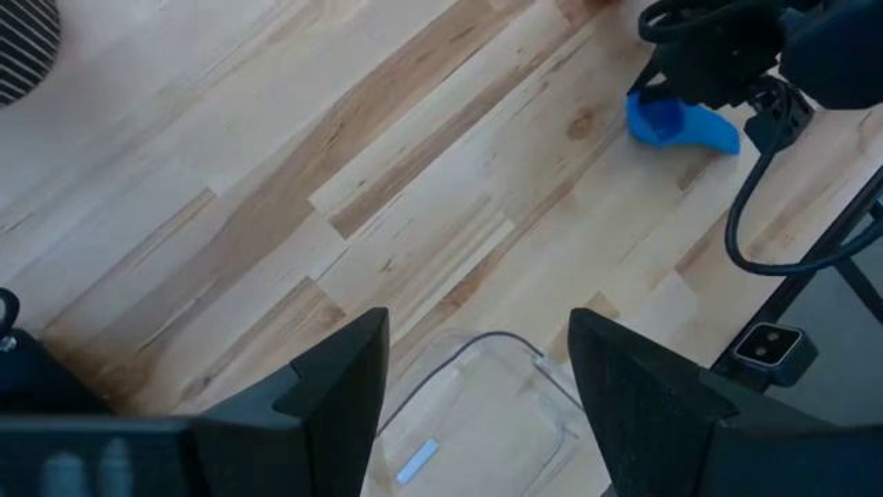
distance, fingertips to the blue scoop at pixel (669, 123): 37.3 cm
